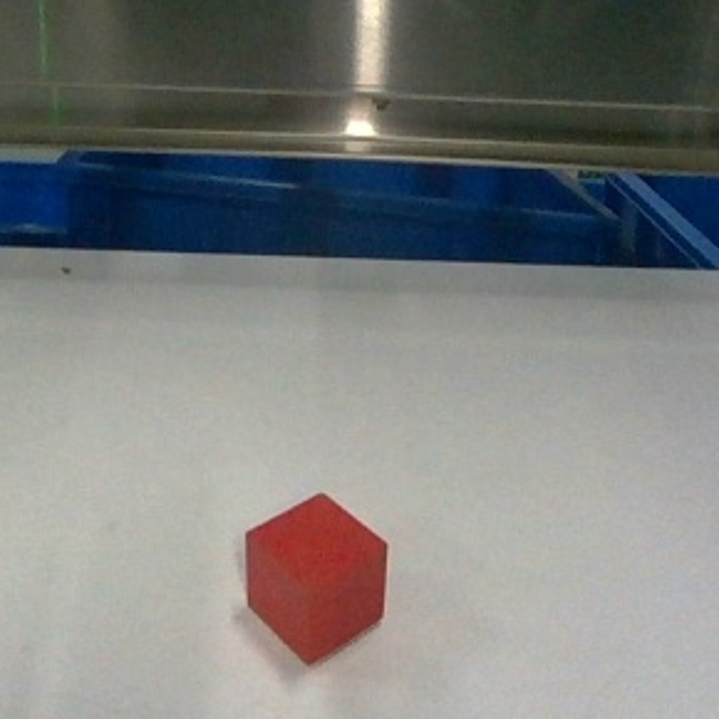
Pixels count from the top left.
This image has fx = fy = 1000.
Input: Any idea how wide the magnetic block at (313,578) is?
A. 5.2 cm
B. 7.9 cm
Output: A.
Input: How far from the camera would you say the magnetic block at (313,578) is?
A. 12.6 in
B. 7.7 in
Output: A.
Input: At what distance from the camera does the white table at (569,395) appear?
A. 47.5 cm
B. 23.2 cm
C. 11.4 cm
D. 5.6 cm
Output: A.
